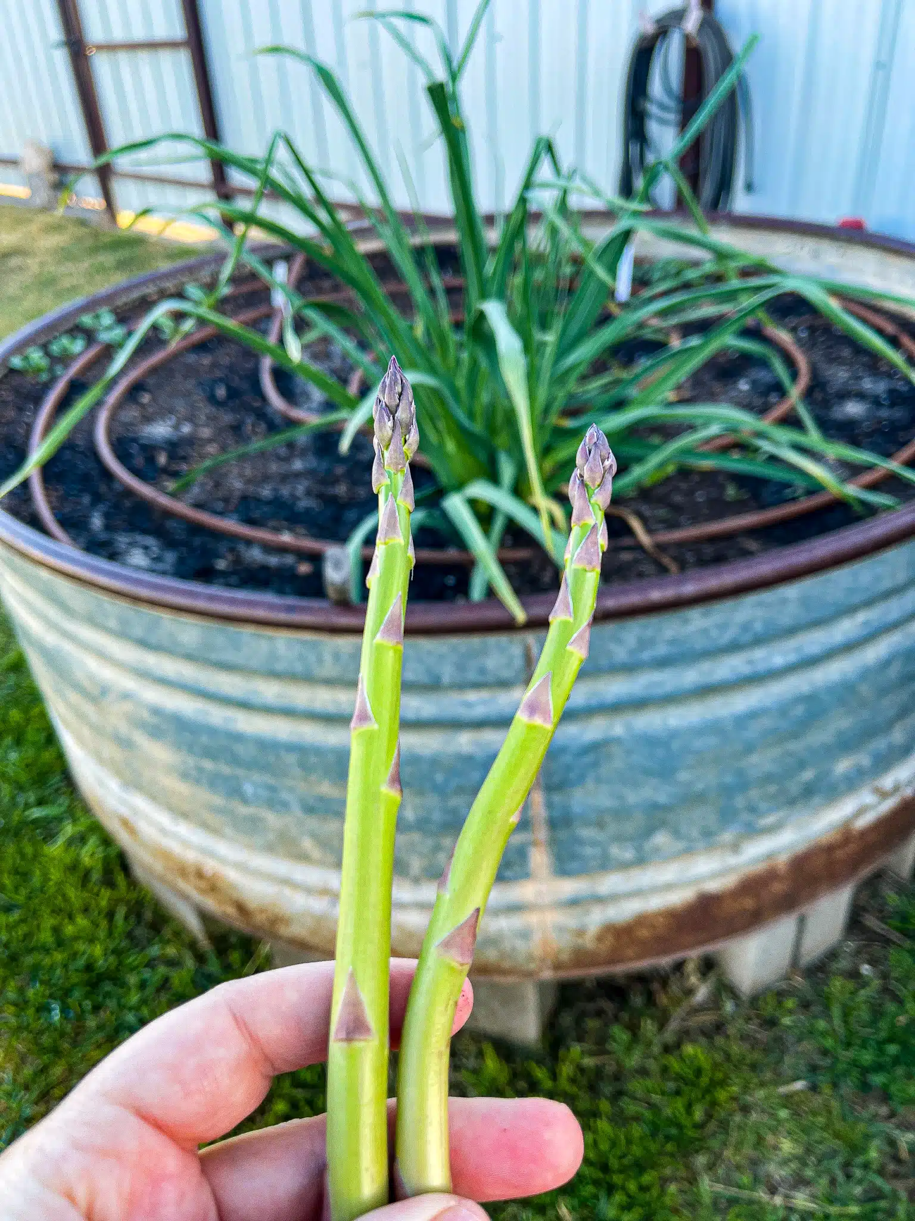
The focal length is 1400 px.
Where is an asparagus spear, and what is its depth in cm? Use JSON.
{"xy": [493, 834], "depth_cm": 25.1}
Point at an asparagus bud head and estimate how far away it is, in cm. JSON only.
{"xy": [594, 468], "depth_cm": 25.9}
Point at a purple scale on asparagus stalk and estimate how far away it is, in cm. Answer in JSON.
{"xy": [351, 1015], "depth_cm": 25.7}
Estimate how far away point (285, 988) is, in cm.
35.1
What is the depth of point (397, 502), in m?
0.249
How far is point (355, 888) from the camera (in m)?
0.256
